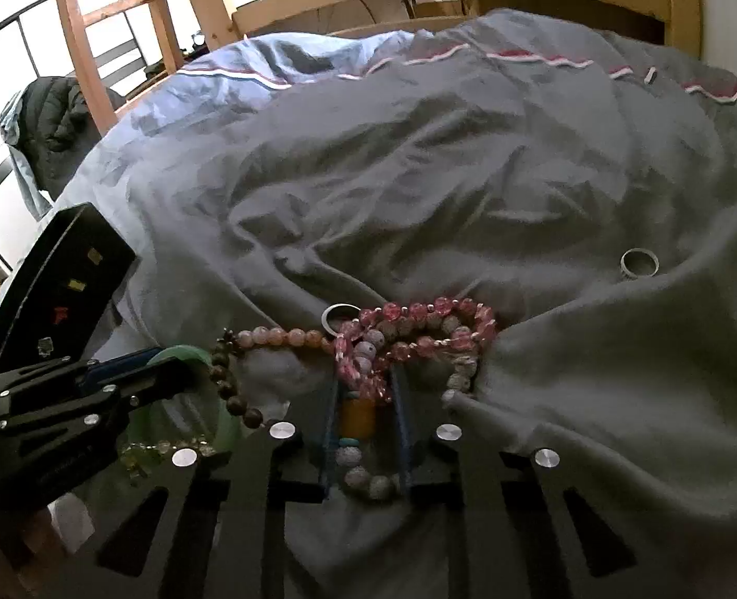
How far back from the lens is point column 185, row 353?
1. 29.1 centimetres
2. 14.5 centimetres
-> 2. 14.5 centimetres
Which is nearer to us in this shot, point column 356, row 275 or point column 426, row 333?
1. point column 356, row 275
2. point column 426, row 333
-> 2. point column 426, row 333
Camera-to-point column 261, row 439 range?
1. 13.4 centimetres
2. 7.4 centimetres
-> 2. 7.4 centimetres
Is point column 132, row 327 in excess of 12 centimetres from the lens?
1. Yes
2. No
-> 1. Yes
